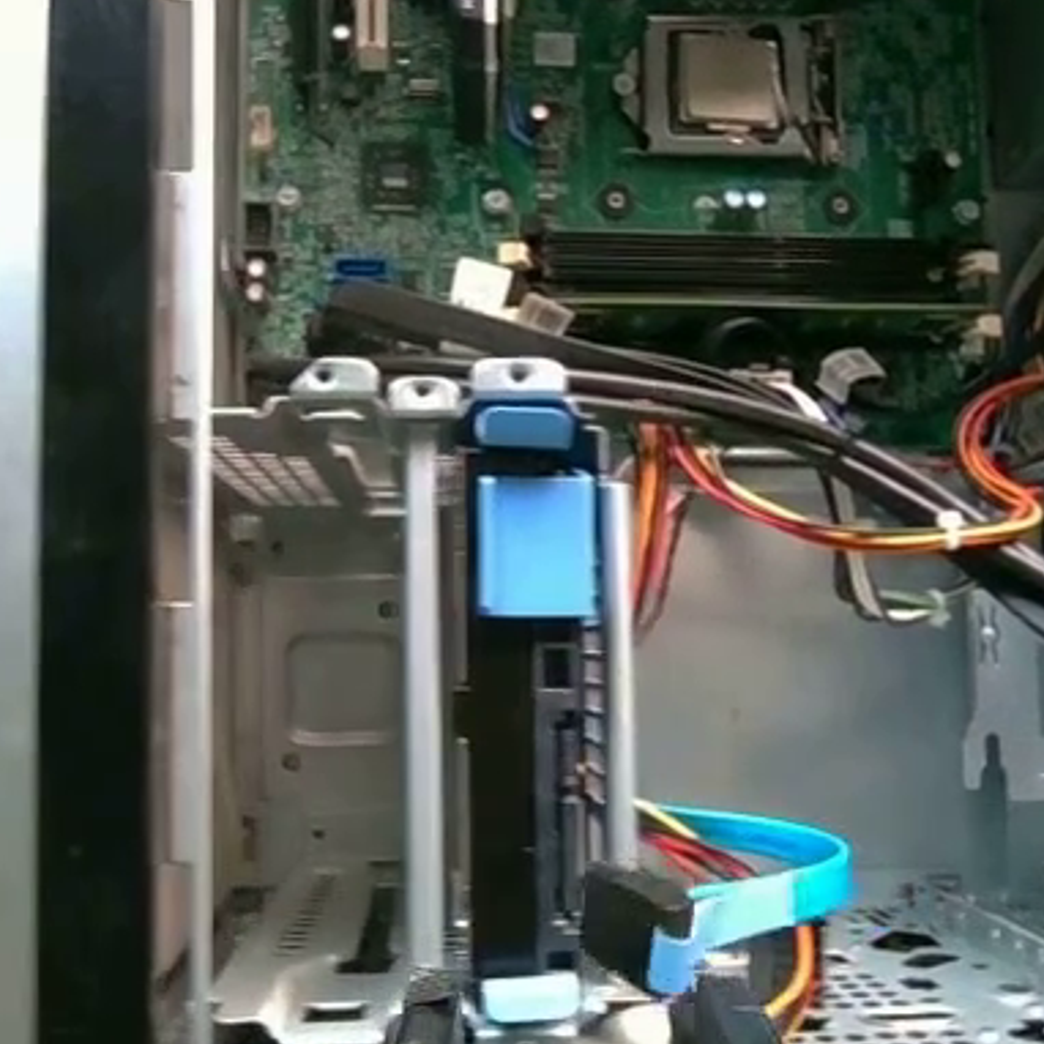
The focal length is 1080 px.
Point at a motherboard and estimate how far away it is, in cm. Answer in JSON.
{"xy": [711, 127], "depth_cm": 34.6}
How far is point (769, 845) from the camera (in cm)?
22.9
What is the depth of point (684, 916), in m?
0.15
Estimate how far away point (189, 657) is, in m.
0.18
